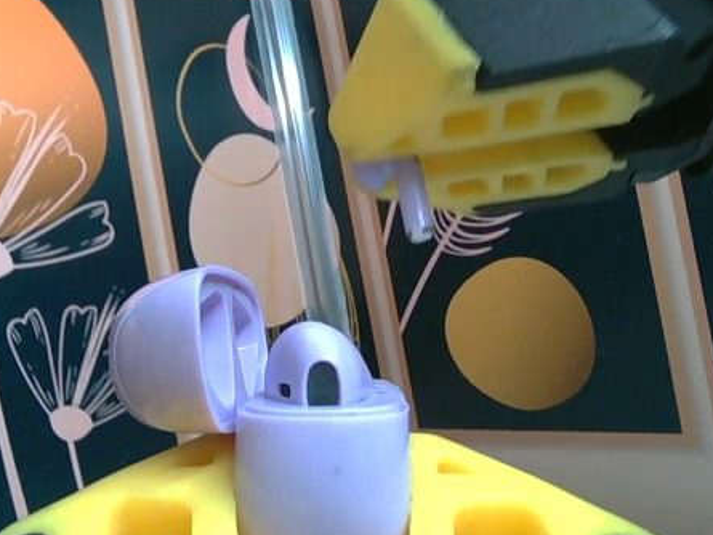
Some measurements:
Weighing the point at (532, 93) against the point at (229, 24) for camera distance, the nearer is the point at (532, 93).
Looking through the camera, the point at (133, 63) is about 67.7 cm away.
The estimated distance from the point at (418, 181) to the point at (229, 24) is 76.2 cm.
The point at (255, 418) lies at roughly 6.9 cm from the camera.
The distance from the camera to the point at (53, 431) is 55.3 cm.
